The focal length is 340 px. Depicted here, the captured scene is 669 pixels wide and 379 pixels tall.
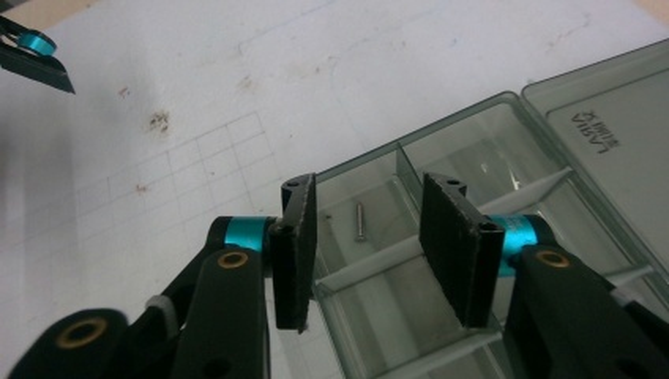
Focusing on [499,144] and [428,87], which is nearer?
[499,144]

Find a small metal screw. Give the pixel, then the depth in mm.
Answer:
[360, 220], 201 mm

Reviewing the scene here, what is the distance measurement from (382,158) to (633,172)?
0.127 metres

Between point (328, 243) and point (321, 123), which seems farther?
point (321, 123)

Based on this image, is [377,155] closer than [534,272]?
No

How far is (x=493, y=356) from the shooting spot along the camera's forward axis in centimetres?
16.3

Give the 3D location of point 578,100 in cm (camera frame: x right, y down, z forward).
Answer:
(13.6, -5.0, 19.0)

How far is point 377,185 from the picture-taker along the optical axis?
20.7 cm

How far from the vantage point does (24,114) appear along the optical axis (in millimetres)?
294

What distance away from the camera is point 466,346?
0.159 meters

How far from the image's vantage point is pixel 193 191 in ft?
0.760

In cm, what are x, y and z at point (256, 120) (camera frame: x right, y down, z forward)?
(-5.6, -4.9, 24.5)

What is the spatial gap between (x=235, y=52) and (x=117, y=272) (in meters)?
0.183

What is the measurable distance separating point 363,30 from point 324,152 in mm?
107

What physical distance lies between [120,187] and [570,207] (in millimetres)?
287

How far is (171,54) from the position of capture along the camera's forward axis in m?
0.290

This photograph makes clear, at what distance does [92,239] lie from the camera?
0.760ft

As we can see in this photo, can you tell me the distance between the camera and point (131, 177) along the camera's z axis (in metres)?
0.246
